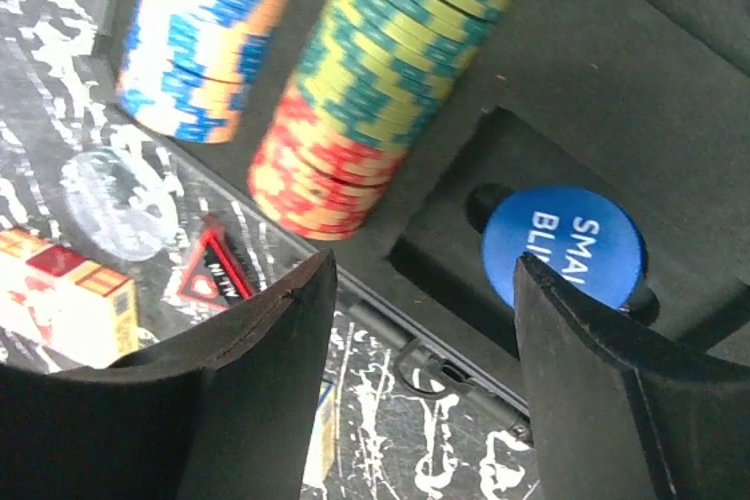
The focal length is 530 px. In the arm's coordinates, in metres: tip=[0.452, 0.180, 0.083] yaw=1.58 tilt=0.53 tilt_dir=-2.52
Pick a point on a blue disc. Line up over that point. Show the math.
Blue disc: at (570, 228)
Where the gripper would land: (448, 223)
Offset right in the image: about 0.038 m
Offset up in the image: about 0.005 m
Image right, in the arm's axes = (cos(yaw), sin(yaw)) = (cos(1.58), sin(1.58)) = (-0.009, 1.000)
Image up, in the arm's axes = (-sin(yaw), cos(yaw)) = (-1.000, -0.009)
Move = offset right * image right + offset up * image up = 0.038 * (-0.009, 1.000) + 0.005 * (-1.000, -0.009) = (-0.005, 0.038) m
Goal = tip + move = (0.452, 0.180) + (-0.005, 0.038) = (0.447, 0.218) m
Length of the move = sqrt((-0.005)^2 + 0.038^2) = 0.038 m
Already lined up (within 0.02 m)? 0.038 >= 0.02, so no
